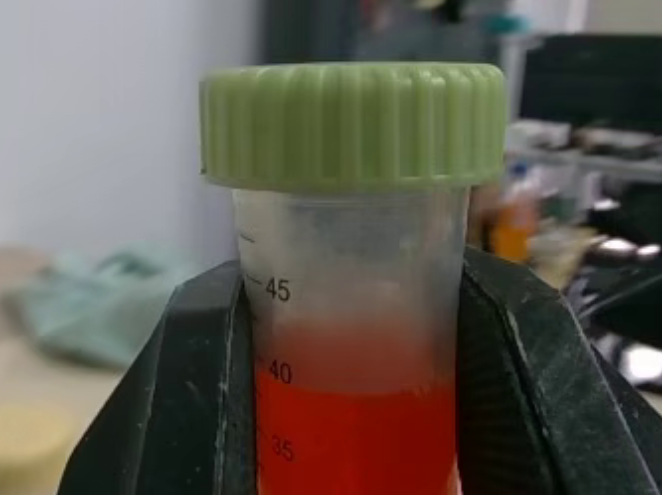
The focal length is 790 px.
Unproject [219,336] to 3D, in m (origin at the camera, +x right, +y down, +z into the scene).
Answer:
(-0.011, 0.009, 0.077)

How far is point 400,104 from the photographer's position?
0.239ft

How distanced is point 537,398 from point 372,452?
26mm

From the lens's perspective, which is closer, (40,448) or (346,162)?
(346,162)

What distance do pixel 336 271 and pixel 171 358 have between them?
0.02 m

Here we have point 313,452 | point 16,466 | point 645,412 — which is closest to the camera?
point 645,412

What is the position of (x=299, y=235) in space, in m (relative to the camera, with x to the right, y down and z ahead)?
(-0.003, -0.001, 0.080)

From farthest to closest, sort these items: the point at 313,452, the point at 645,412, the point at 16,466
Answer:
the point at 16,466 > the point at 313,452 > the point at 645,412

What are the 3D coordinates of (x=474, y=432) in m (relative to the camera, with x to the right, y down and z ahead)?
(0.015, 0.019, 0.084)

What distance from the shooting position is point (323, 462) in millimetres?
89

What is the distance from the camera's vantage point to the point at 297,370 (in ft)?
0.28

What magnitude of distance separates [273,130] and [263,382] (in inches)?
1.23

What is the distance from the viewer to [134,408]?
0.224 feet

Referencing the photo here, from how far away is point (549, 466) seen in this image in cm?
6.2

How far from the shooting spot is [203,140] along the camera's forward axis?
82 mm

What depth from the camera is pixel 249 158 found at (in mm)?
76

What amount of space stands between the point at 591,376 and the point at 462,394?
20 mm

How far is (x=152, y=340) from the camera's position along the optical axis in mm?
78

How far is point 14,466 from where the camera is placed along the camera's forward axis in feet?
0.65

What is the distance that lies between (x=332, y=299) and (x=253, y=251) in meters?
0.01

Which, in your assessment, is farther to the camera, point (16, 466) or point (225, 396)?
point (16, 466)

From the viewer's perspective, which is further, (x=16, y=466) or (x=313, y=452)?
(x=16, y=466)

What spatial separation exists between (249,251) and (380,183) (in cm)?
2.0
